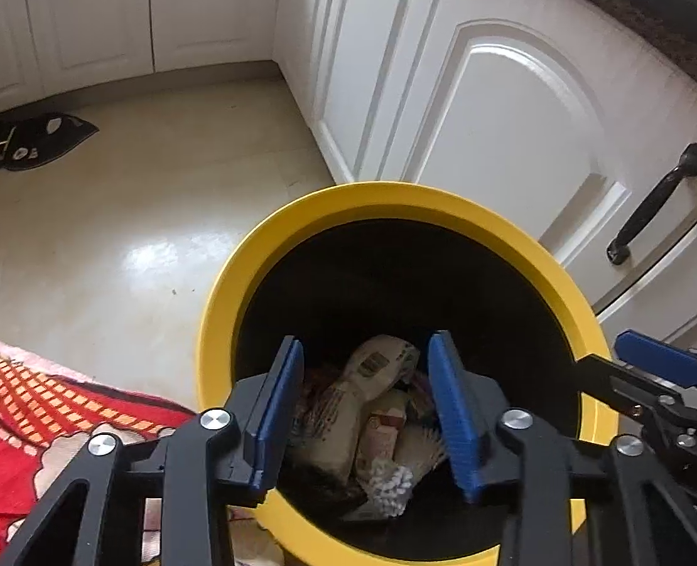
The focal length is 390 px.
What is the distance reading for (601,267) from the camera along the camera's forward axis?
287mm

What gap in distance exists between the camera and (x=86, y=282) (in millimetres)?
731

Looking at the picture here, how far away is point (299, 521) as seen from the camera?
14.7 centimetres

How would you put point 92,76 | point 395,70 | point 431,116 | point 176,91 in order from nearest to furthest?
point 431,116 → point 395,70 → point 92,76 → point 176,91

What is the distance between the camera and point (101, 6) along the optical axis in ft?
2.46

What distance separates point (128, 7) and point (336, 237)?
3.769ft

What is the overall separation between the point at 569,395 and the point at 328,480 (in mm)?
204

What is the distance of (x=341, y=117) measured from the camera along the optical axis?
0.76m

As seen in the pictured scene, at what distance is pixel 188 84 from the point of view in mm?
1133

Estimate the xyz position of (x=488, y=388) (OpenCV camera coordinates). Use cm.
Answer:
(3.6, 2.8, 9.2)

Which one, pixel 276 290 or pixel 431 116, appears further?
pixel 431 116

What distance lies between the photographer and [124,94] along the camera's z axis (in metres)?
1.05

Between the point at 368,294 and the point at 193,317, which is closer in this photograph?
the point at 368,294

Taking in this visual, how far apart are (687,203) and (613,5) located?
0.533 ft

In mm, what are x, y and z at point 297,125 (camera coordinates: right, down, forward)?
(-159, -486, 1120)

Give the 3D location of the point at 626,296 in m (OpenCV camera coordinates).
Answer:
(0.234, 0.016, 0.265)

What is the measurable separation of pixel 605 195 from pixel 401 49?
0.38 m

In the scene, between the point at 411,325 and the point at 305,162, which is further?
the point at 305,162

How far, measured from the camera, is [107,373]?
0.64 meters

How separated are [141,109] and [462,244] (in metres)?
1.23

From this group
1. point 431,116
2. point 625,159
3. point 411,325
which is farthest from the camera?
point 431,116

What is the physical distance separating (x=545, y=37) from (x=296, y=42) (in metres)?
0.87

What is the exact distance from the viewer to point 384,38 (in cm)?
52.7
